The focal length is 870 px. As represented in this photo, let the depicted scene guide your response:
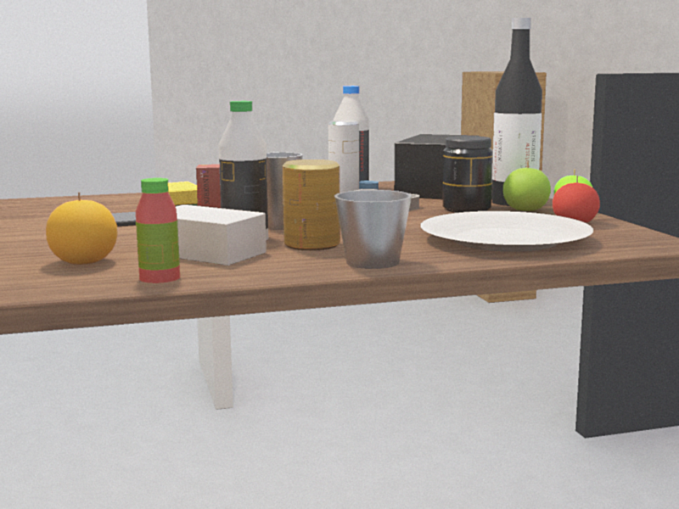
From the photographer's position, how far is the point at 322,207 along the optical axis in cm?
110.3

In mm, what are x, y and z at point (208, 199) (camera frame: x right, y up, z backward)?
(-198, 83, -1316)

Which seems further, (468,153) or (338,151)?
(338,151)

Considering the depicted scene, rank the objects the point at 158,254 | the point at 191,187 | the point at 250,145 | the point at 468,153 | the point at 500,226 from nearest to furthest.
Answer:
the point at 158,254 < the point at 250,145 < the point at 500,226 < the point at 468,153 < the point at 191,187

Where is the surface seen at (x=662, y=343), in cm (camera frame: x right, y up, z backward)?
(101.4, -28.1, -272.9)

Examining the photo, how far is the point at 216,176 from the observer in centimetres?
130.8

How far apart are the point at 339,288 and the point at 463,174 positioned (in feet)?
1.507

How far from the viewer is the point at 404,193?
1.050m

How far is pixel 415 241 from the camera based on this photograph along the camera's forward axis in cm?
117.0

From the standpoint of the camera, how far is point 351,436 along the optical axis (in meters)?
2.760

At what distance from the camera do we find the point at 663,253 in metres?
1.090

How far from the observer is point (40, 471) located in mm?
2543

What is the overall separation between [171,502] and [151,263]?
1569mm

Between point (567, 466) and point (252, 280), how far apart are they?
6.076 feet

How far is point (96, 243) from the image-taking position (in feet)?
3.353

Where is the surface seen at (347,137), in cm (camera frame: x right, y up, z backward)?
(1.4, 19.8, -147.6)

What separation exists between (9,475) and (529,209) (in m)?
1.846

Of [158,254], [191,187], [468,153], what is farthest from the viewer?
[191,187]

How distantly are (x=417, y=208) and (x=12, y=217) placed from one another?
64.1 cm

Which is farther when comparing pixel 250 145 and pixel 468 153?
pixel 468 153

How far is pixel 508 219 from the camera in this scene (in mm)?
1252

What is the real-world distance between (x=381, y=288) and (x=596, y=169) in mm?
1755
